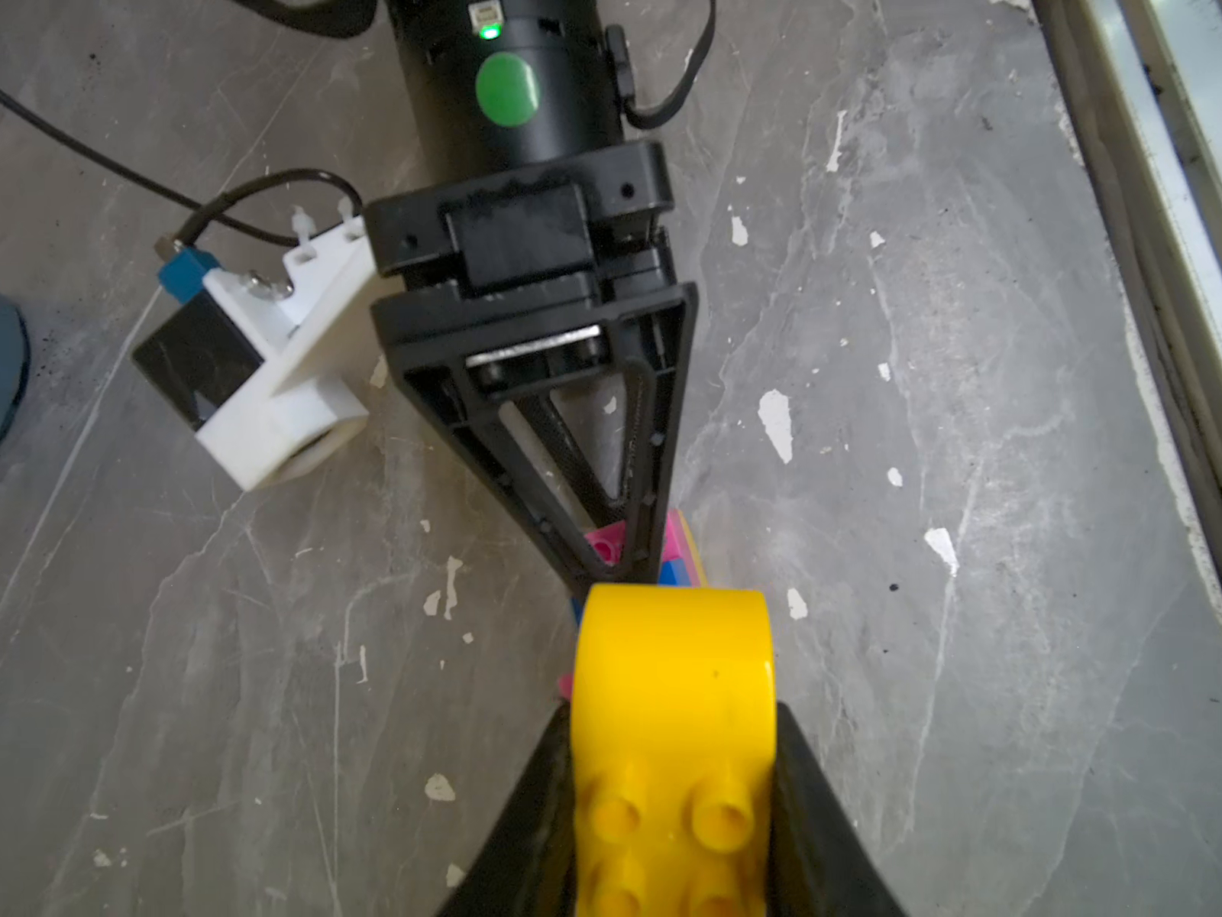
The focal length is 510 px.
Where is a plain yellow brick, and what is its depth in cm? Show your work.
Pixel: (672, 659)
Opposite edges: (570, 750), (775, 750)
Span in pixels = 775 - 570 = 205 px
Actual span ~ 2.9 cm
Depth = focal length * actual span / span in pixels = 510 * 2.9 / 205 = 7.2 cm
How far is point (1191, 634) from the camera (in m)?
0.164
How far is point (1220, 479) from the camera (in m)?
0.169
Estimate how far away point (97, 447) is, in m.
0.267
